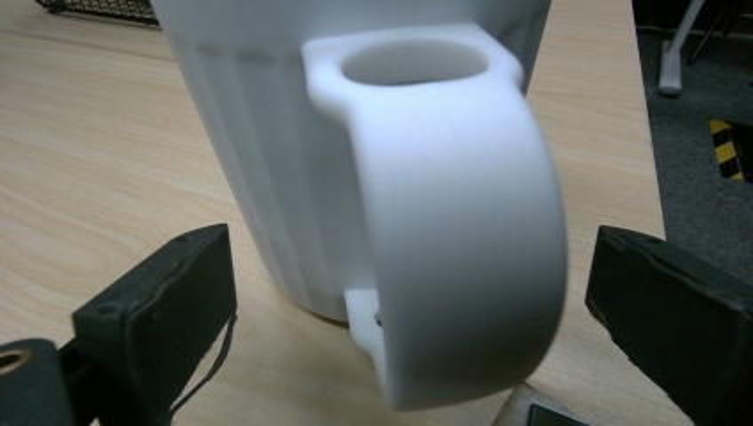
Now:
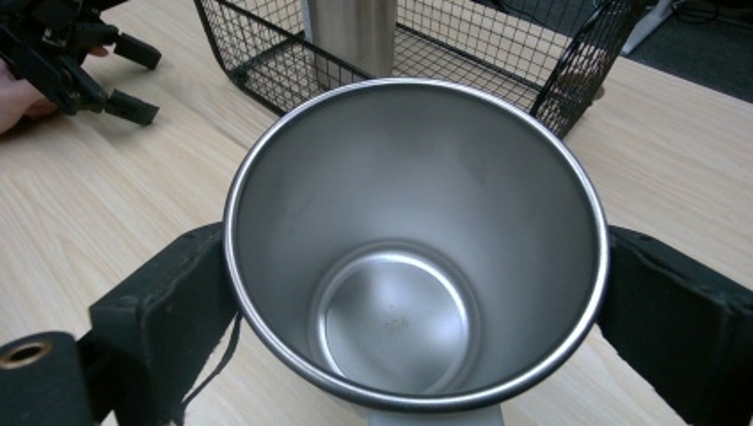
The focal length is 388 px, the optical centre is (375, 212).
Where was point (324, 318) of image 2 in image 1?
out of view
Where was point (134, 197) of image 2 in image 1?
out of view
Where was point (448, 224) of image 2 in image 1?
out of view
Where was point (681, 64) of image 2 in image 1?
hidden
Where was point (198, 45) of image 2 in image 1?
[11, 0]
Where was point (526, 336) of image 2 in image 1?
out of view
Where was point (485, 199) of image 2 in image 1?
out of view
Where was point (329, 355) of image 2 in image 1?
out of view
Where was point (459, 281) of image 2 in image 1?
out of view
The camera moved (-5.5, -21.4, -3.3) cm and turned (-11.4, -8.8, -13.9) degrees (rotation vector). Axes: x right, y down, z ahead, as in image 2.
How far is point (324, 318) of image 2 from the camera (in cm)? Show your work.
In image 1: out of view, so can't triangulate
Depth by eye ≈ 12.5 cm
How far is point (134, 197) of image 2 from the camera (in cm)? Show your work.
In image 1: out of view, so can't triangulate
Depth by eye ≈ 32.8 cm
